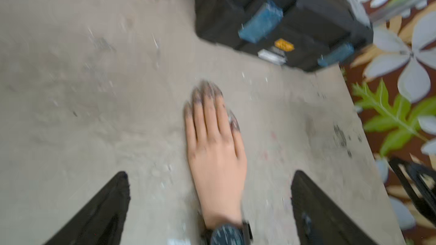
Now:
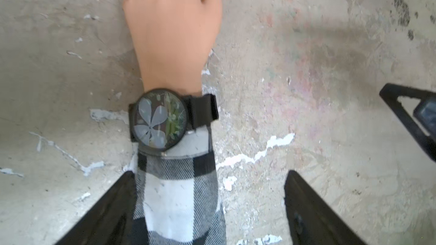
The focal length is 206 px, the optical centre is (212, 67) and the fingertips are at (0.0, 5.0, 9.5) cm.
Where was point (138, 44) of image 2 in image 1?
[202, 189]
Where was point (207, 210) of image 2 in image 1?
out of view
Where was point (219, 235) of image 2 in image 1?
out of view
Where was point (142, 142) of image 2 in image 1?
out of view
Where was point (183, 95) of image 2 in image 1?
[237, 226]
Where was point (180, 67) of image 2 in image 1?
[228, 205]
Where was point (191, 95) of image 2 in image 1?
[238, 225]
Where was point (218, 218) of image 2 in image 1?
out of view
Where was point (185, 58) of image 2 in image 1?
[231, 198]
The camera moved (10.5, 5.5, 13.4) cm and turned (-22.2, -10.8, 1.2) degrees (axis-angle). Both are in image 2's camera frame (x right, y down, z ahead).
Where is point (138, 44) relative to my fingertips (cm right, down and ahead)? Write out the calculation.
Match in image 1: (202, 189)
Lens distortion: small
Corrected for the turn = (202, 189) rotated by (22.2, 10.8, -1.2) degrees = (242, 98)
Disparity in x = 242 - 138 = 104 px
Pixels from centre = 242 - 212 = 30 px
Depth = (focal length * move right - pixels from centre * move ahead) / disparity = (206 * 10.5 - 30 * 13.4) / 104 = (2163 - 402) / 104 = 1761 / 104 = 16.9 cm
Right of the camera = (x - centre x) * depth / focal length = (138 - 212) * 16.9 / 206 = -6.1 cm
Down from the camera = (y - centre y) * depth / focal length = (44 - 67) * 16.9 / 206 = -1.9 cm
Offset = (right, down, depth) - fingertips = (-6.1, -1.9, 16.9) - (0.0, 5.0, 9.5) = (-6.1, -6.9, 7.4) cm
Would the fingertips close on that exact spot? no
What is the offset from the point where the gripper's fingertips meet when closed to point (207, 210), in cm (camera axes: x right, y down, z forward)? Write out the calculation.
Match in image 1: out of view, so can't triangulate
Depth by eye ≈ 15.3 cm
Right of the camera ≈ -0.4 cm
Down from the camera ≈ 10.0 cm
Offset = (right, down, depth) - fingertips = (-0.4, 10.0, 15.3) - (0.0, 5.0, 9.5) = (-0.4, 5.0, 5.8) cm
Would the fingertips close on that exact spot? no
